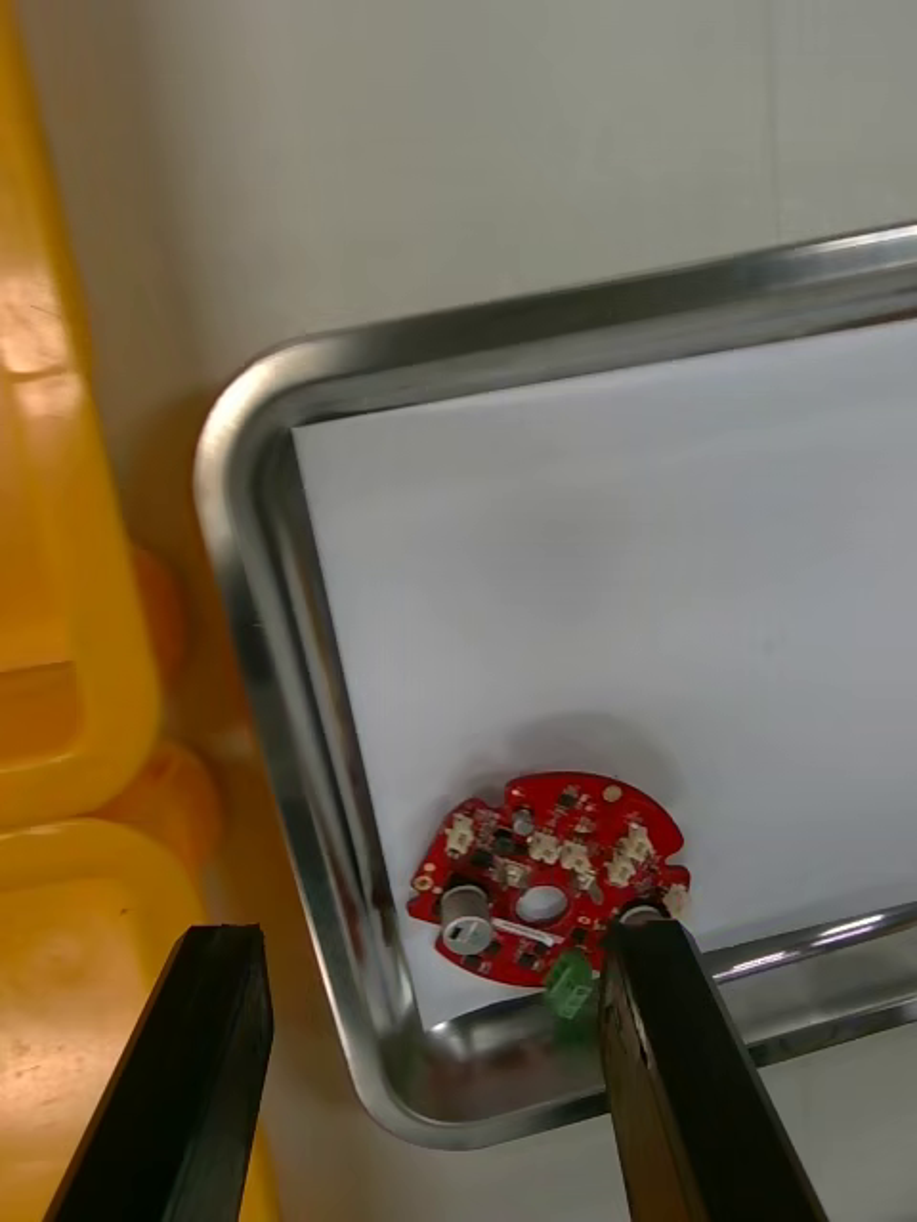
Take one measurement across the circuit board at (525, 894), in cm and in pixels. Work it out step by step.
Physical size ≈ 9.0 cm
Endpoints: (449, 961), (643, 793)
Size in pixels = √((643 − 449)² + (961 − 793)²) = 257 px
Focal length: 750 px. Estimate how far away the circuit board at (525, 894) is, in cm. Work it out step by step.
Depth = focal length × physical size / size in pixels = 750 × 9.0 / 257 = 26.3 cm
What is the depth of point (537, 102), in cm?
21.4
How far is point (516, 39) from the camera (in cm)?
21.0
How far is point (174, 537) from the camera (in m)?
0.22
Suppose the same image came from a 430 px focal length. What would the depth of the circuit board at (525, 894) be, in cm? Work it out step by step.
Depth = focal length × physical size / size in pixels = 430 × 9.0 / 257 = 15.1 cm
